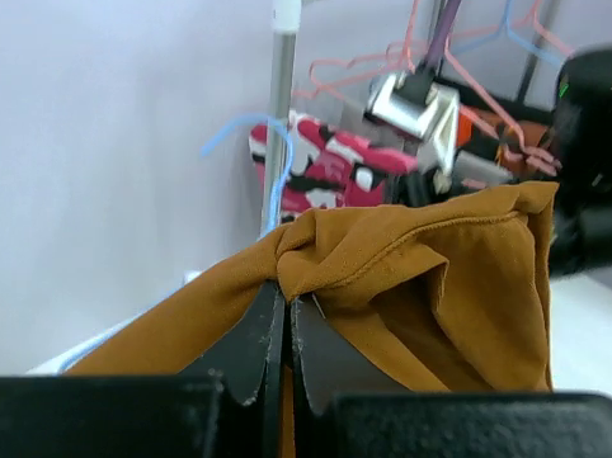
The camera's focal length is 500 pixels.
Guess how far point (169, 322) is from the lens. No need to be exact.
14 cm.
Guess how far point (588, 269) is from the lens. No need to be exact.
27 cm.
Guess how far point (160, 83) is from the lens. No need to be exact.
60 cm.
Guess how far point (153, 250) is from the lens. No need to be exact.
72 cm.
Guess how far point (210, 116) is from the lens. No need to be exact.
67 cm.
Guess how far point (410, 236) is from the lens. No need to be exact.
14 cm.
